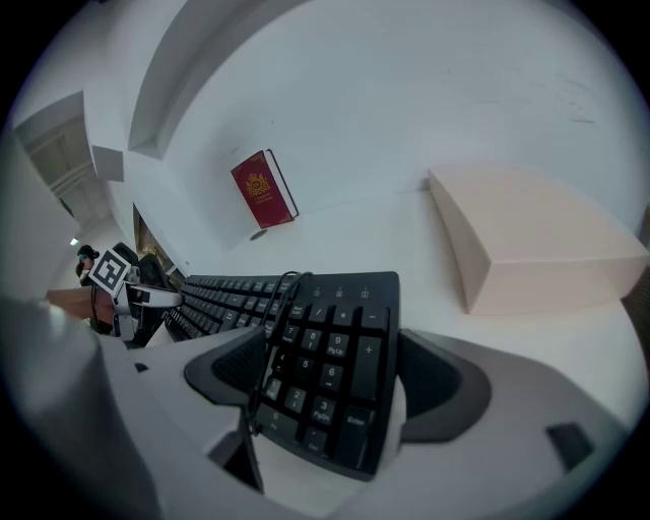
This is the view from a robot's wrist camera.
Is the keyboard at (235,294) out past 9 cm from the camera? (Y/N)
Y
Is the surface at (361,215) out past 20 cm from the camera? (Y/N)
Y
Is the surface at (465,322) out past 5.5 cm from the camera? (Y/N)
Y
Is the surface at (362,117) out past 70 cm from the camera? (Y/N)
N
